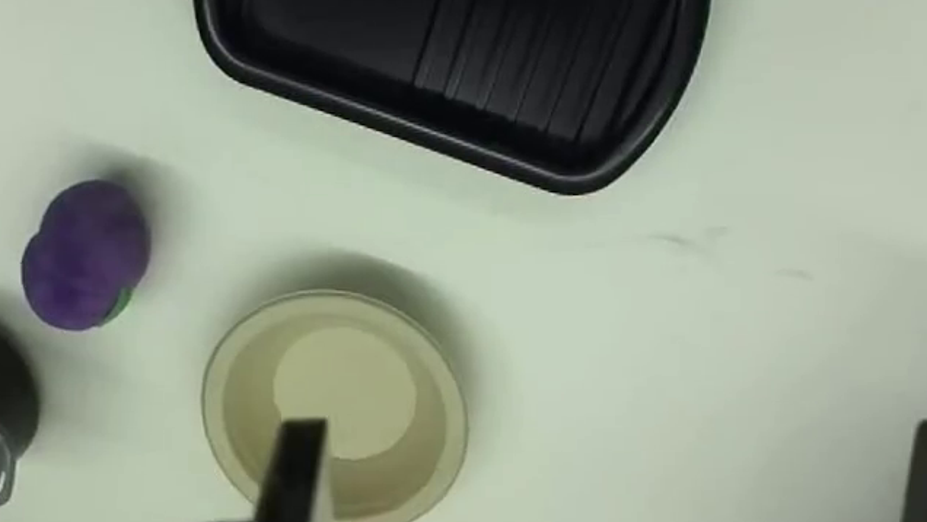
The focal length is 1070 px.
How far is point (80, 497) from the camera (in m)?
0.72
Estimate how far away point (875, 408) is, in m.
0.61
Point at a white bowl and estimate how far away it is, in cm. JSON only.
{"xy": [357, 379], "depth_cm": 64.4}
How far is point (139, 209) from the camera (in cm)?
62.9
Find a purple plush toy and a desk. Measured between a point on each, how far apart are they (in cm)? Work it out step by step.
Purple plush toy: at (86, 251), depth ≈ 57.0 cm
Desk: at (748, 379), depth ≈ 61.2 cm
Offset in the image plane ≈ 37.3 cm
Depth offset = 61.2 − 57.0 = 4.2 cm
Total distance = √(offset in the image plane² + depth offset²) = √(37.3² + 4.2²) = 37.5 cm
